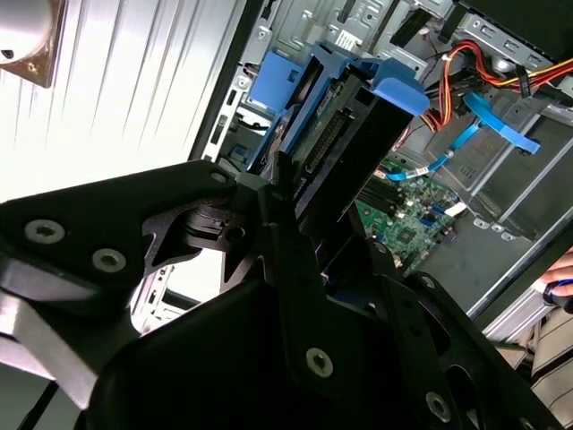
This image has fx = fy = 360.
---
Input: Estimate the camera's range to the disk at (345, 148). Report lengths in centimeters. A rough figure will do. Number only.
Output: 12
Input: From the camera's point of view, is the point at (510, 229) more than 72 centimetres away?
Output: no
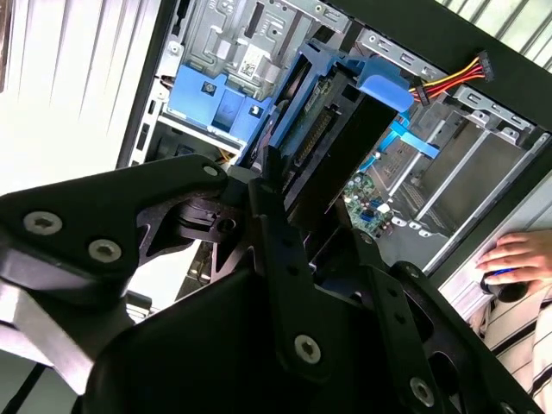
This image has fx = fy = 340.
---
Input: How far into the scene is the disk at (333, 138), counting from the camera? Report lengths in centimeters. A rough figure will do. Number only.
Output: 12
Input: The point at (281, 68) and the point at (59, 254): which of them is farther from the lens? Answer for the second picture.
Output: point at (281, 68)
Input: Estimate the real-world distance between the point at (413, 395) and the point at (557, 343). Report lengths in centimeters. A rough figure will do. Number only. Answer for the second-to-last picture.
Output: 92
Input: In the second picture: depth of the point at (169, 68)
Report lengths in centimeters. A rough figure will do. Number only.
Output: 27
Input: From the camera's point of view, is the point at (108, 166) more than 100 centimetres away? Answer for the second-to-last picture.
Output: no
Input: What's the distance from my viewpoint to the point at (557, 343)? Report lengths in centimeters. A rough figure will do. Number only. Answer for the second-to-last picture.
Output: 75
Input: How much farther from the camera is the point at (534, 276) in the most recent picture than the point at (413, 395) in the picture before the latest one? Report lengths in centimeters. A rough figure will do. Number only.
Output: 44
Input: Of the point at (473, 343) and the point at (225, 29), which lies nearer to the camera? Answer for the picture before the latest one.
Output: point at (473, 343)
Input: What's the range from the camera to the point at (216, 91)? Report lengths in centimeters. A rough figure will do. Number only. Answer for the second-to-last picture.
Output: 28
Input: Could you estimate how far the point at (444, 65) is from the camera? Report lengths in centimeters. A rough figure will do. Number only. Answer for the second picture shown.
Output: 26
